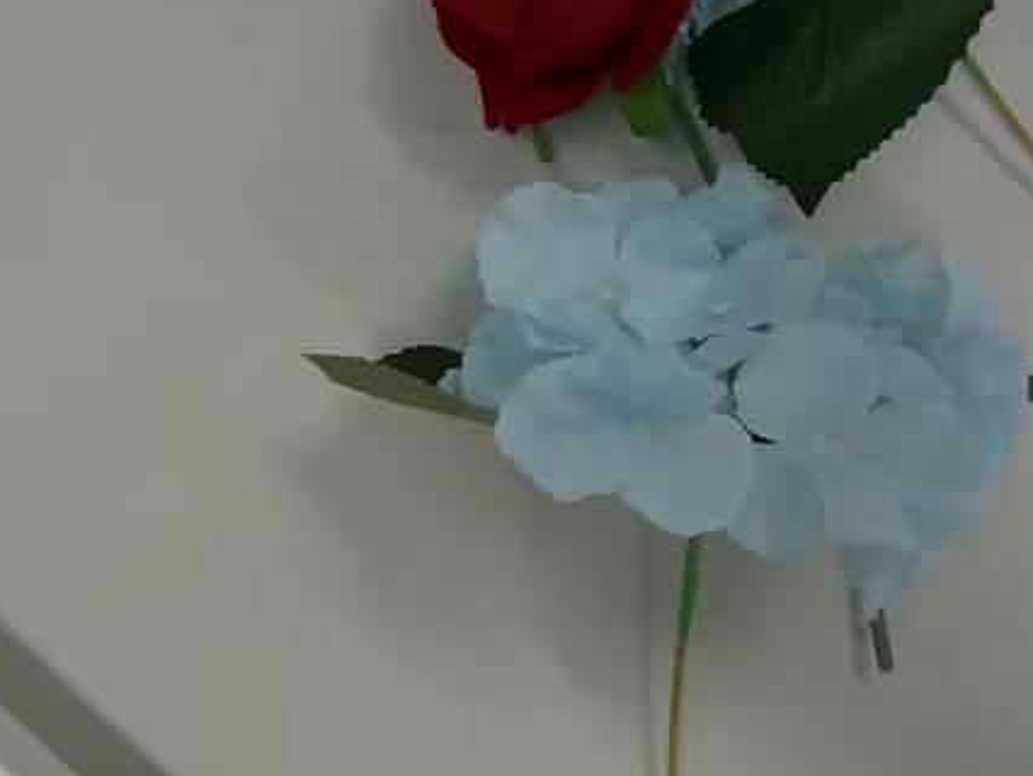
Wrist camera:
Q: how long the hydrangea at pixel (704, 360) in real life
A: Best guess, 156 millimetres.
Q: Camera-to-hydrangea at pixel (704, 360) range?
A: Estimated at 241 millimetres.
